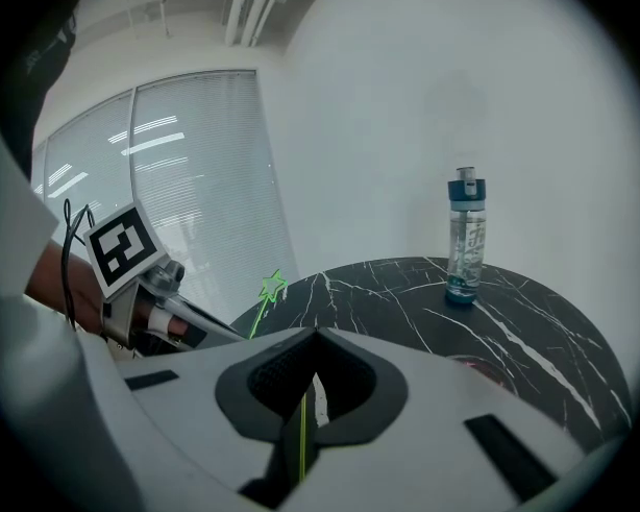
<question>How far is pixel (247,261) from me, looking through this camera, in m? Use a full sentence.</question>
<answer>The estimated depth of pixel (247,261) from the camera is 1.229 m.</answer>
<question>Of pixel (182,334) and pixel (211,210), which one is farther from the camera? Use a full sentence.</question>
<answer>Seen from the camera, of pixel (211,210) and pixel (182,334) the further one is pixel (211,210).</answer>
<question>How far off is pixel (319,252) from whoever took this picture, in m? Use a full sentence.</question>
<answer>The estimated depth of pixel (319,252) from the camera is 1.151 m.</answer>
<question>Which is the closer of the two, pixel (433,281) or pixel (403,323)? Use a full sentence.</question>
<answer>In this photo, of pixel (433,281) and pixel (403,323), the one closer to the camera is pixel (403,323).</answer>
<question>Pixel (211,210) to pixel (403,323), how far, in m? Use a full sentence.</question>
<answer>As the crow flies, pixel (211,210) to pixel (403,323) is 1.327 m.</answer>
